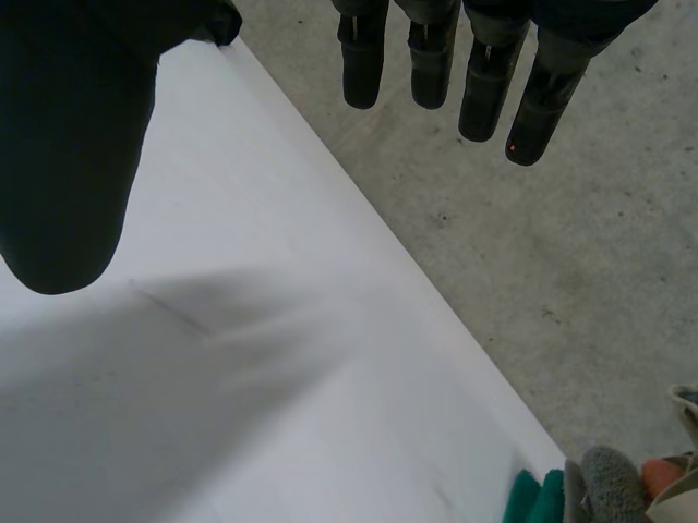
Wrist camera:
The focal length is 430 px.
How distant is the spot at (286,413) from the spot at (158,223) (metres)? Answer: About 0.129 m
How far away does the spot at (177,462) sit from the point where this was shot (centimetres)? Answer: About 16.3 cm
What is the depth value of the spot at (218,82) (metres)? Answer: About 0.493 m
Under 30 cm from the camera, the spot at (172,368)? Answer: Yes
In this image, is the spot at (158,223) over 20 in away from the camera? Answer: No
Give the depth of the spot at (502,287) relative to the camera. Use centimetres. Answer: About 63.4 cm
